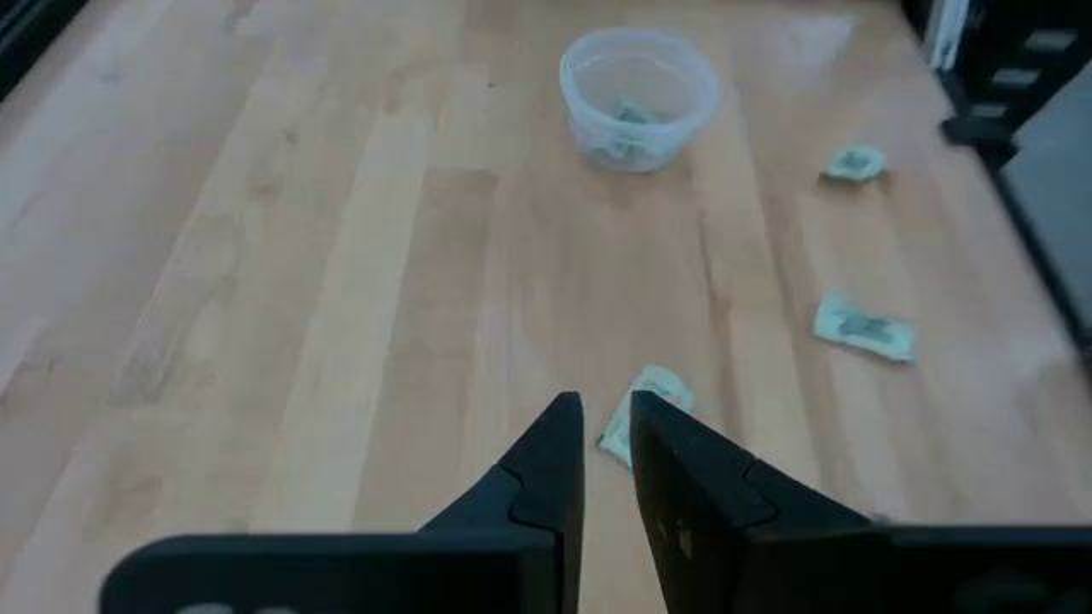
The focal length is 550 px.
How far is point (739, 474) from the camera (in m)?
0.070
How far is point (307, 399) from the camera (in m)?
0.288
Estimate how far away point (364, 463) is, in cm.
27.4
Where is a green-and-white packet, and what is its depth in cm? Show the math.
Location: (847, 326)
Opposite edges: (816, 312), (914, 343)
Size in the image = sqrt((914 - 816)^2 + (343 - 312)^2) = 103 px
Physical size: about 6.1 cm
Depth = focal length * physical size / size in the image = 550 * 6.1 / 103 = 32.6 cm
